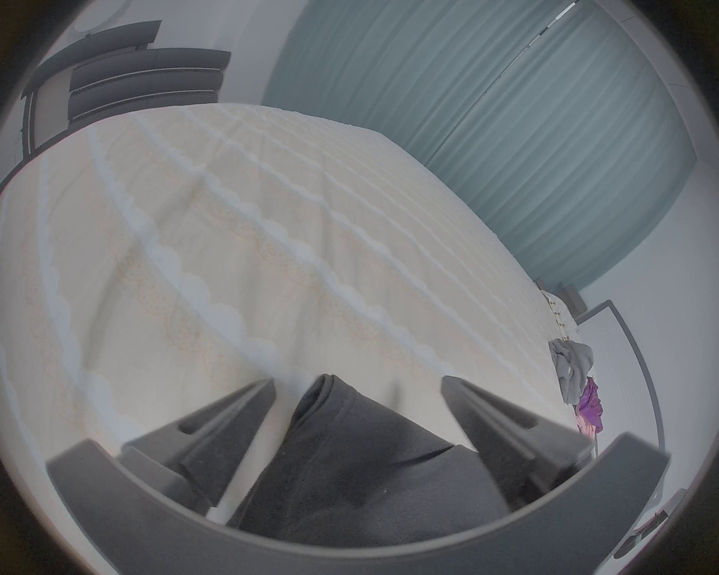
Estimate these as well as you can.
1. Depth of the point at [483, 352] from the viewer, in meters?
0.216
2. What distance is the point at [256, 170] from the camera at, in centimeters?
18.2
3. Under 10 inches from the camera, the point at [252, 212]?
Yes
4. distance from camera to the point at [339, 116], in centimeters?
120.0
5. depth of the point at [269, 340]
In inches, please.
4.1
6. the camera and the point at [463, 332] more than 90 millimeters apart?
Yes
